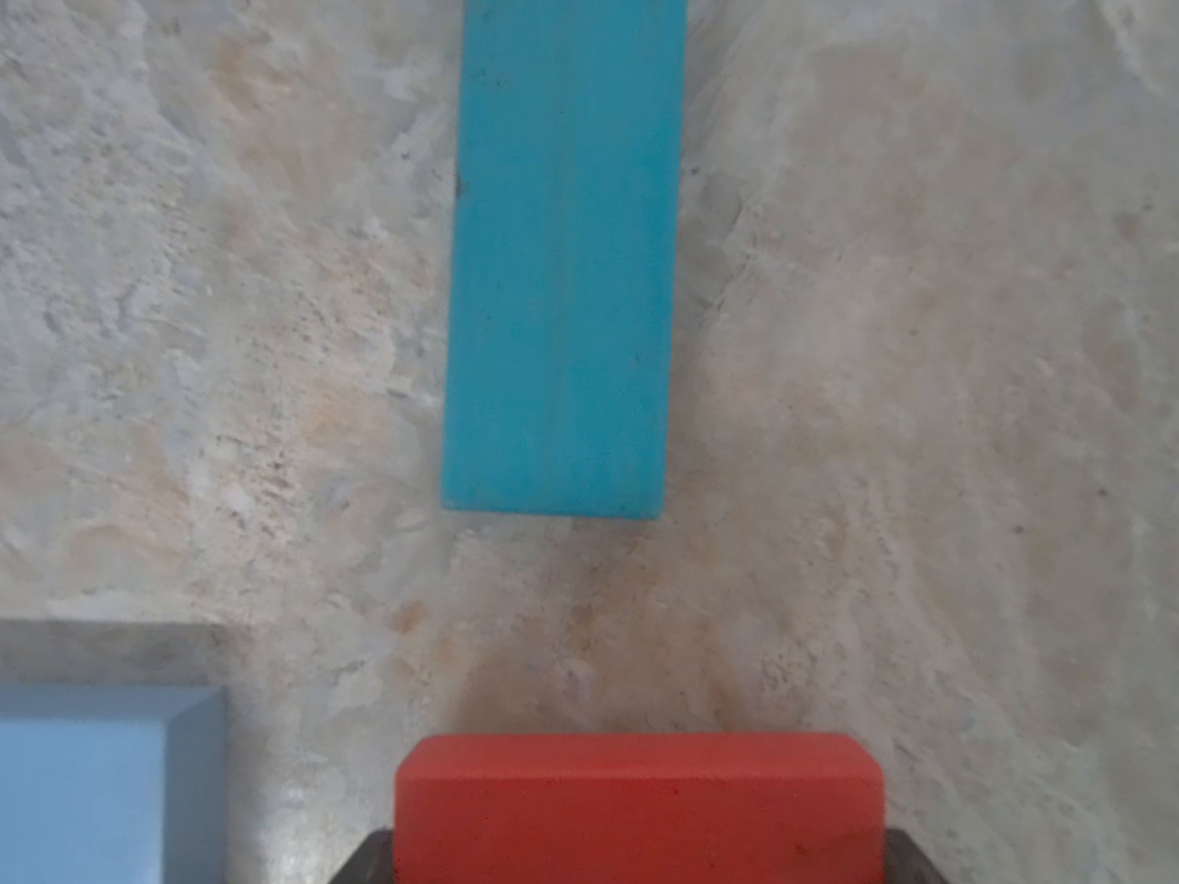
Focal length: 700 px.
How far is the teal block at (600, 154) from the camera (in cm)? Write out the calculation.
Real size ≈ 2.9 cm
Opposite edges: (457, 148), (679, 158)
Size in pixels = √((679 - 457)² + (158 - 148)²) = 222 px
Depth = focal length · real size / size in pixels = 700 · 2.9 / 222 = 9.1 cm
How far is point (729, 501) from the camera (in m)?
0.108
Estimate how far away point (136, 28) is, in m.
0.105
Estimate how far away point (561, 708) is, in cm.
10.7
